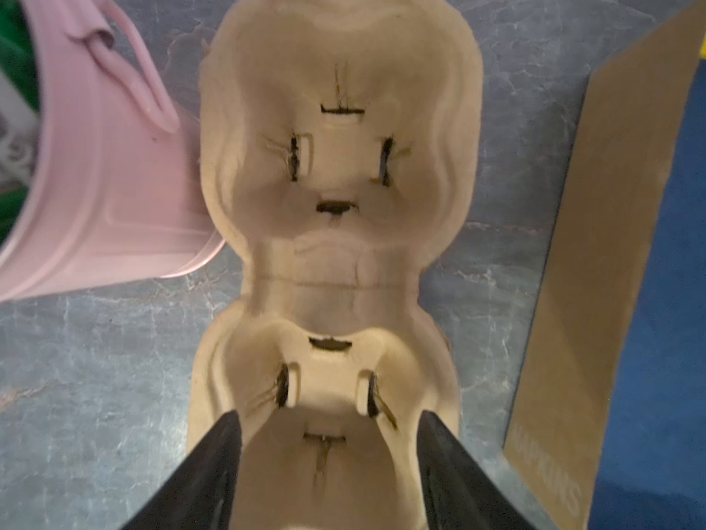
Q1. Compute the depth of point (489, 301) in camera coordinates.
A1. 17.8 cm

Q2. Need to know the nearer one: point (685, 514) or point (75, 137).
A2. Point (75, 137)

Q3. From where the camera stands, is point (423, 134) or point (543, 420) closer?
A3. Point (423, 134)

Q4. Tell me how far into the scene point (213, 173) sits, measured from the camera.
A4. 11.4 cm

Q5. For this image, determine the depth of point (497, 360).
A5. 18.0 cm

